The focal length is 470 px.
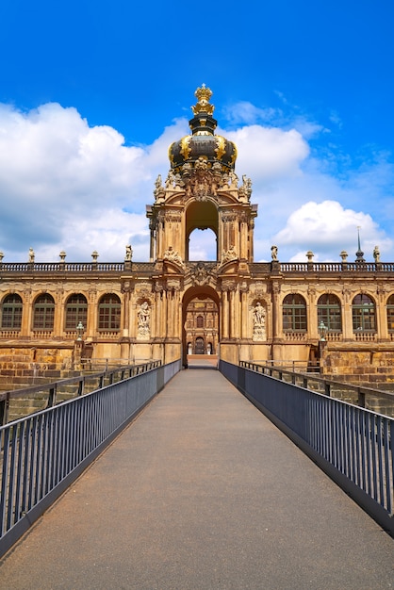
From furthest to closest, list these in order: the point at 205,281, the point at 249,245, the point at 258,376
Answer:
the point at 249,245 → the point at 205,281 → the point at 258,376

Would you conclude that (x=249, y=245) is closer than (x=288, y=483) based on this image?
No

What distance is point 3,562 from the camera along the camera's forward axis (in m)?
4.01

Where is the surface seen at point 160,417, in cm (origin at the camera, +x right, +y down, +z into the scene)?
(-93, 315, 1196)

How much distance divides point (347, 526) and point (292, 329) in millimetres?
34134

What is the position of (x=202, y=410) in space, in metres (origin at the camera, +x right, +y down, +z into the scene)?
(0.15, 3.31, 13.40)

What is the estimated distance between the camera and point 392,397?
16.8ft

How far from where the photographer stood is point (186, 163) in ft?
135

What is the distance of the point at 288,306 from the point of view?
127 ft

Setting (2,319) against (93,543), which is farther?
(2,319)

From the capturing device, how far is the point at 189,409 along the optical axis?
44.6 ft

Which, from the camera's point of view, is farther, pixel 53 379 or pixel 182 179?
pixel 182 179

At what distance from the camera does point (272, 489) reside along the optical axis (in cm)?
616

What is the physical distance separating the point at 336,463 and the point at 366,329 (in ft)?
111

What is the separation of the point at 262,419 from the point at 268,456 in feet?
12.6

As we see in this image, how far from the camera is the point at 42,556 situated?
416 centimetres

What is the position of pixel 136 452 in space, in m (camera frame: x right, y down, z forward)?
(-1.06, 2.76, 8.16)

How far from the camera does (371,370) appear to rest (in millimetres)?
29953

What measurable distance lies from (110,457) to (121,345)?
30.6m

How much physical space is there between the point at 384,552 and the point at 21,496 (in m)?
3.56

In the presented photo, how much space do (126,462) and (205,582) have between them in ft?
13.2

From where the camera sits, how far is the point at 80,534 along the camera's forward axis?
4664mm

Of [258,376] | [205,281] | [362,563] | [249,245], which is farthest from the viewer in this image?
[249,245]
